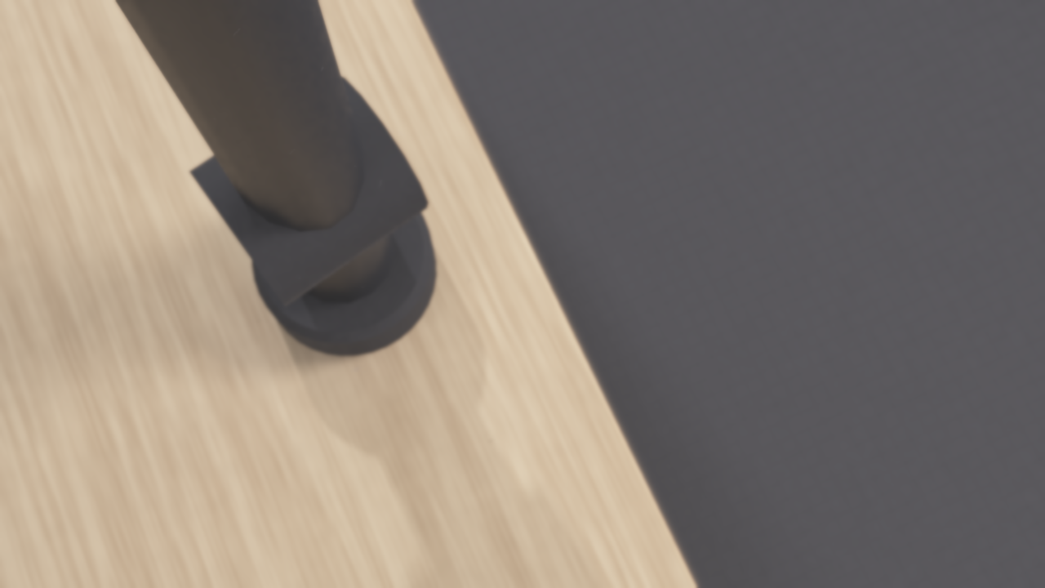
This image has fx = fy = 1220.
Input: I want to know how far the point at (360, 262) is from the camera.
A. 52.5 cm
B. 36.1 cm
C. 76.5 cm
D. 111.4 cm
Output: A.
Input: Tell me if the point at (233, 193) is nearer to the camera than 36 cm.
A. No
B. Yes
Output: A.
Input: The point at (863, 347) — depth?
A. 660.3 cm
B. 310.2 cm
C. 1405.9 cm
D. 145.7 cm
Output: D.
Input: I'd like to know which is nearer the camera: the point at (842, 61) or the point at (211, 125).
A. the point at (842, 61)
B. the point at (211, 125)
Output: B.
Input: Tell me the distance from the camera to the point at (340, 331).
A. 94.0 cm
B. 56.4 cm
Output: B.
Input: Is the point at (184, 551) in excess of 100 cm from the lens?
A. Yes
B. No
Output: B.
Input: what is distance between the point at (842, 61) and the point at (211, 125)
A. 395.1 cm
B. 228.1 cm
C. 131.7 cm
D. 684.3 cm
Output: C.
